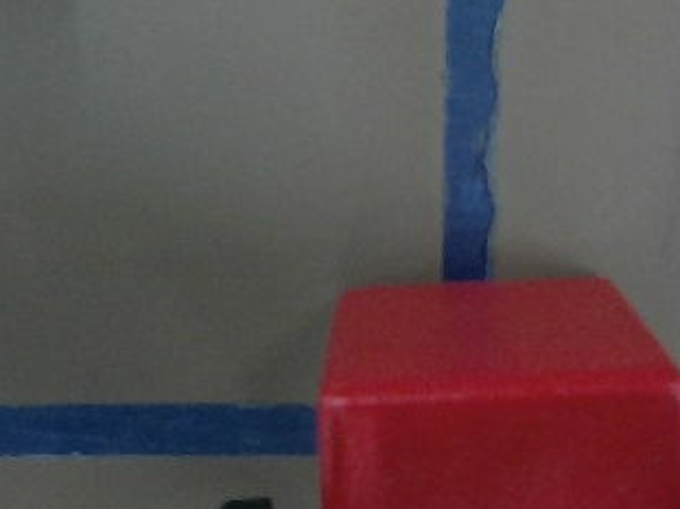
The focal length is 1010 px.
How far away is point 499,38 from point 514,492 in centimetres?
7.6

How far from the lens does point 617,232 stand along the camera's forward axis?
0.579 ft

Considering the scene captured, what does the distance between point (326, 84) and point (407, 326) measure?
0.04 m

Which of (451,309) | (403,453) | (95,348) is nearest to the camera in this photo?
(403,453)

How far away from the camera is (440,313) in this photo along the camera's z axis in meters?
0.16

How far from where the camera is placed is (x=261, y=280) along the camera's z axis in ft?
0.59

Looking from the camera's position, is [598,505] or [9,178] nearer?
[598,505]

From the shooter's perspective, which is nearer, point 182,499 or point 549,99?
point 549,99

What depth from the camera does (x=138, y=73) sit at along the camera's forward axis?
173mm

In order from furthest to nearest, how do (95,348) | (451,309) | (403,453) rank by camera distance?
(95,348) → (451,309) → (403,453)

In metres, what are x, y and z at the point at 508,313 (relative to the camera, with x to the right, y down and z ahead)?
(0.027, 0.009, 0.161)

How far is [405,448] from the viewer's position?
135mm

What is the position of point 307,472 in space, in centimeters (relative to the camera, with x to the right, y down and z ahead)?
(-0.6, 4.0, 19.0)

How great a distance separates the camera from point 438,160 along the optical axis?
6.87 inches

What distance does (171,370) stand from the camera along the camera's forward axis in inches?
7.34

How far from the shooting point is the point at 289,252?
18.0 cm

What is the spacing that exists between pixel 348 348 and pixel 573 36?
0.07m

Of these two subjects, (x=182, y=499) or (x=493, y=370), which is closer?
(x=493, y=370)

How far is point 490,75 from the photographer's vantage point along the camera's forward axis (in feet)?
0.56

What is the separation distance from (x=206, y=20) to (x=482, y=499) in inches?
3.52

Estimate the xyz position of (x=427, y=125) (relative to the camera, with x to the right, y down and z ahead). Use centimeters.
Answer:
(1.5, -2.2, 17.3)

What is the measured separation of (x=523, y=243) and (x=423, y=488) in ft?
0.19

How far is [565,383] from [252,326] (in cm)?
6.7
